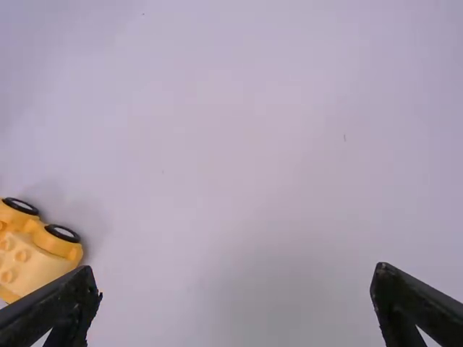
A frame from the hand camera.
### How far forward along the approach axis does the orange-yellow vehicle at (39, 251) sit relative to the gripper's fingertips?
Still 3.6 in.

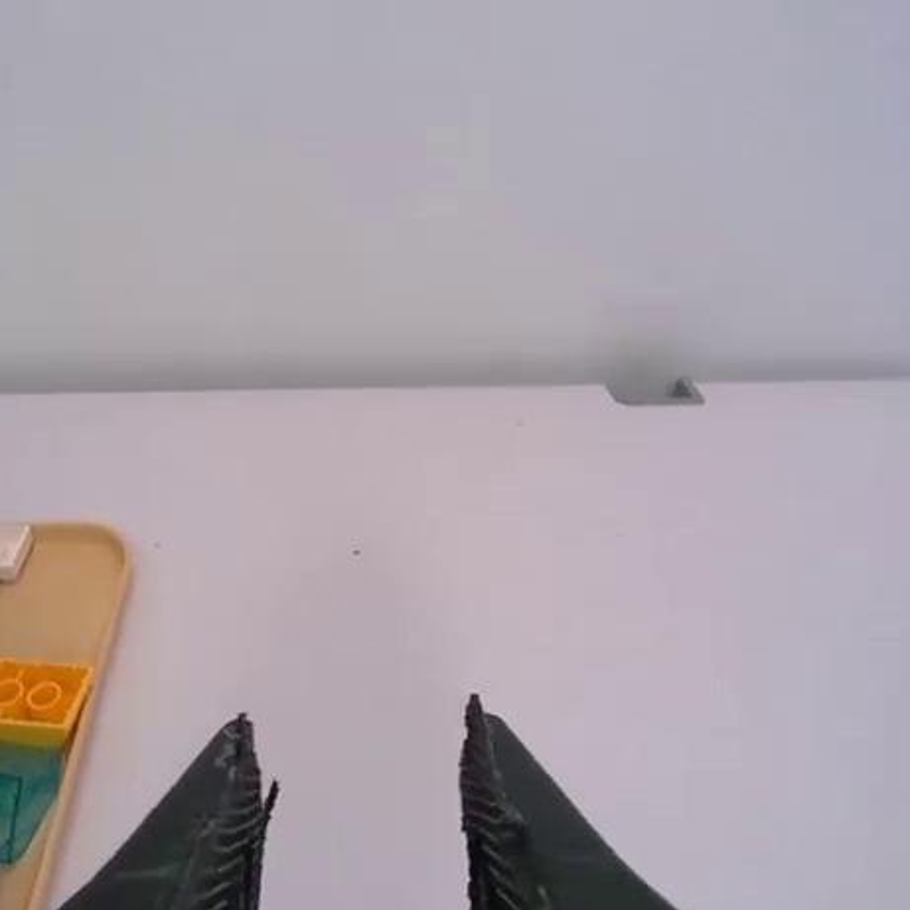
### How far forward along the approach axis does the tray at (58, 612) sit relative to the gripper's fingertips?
Still 9.5 in.

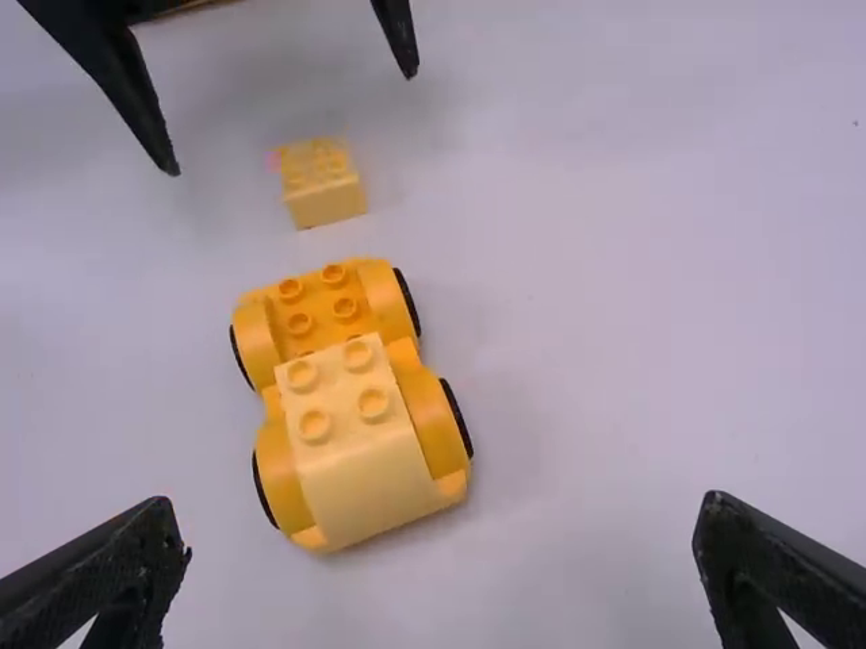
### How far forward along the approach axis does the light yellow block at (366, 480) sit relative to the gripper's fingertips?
Still 1.4 in.

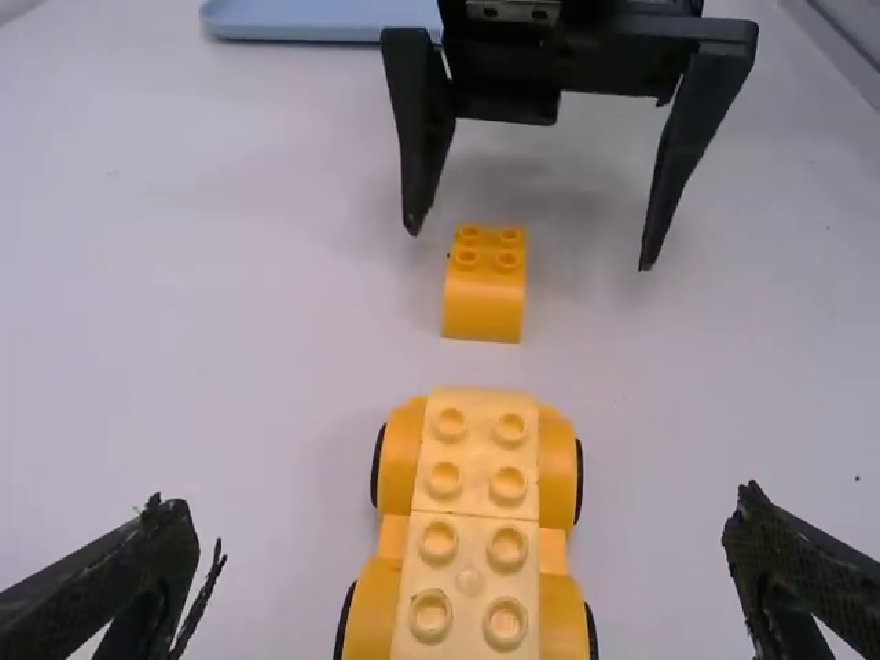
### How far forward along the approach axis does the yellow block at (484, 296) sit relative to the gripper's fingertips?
Still 5.0 in.

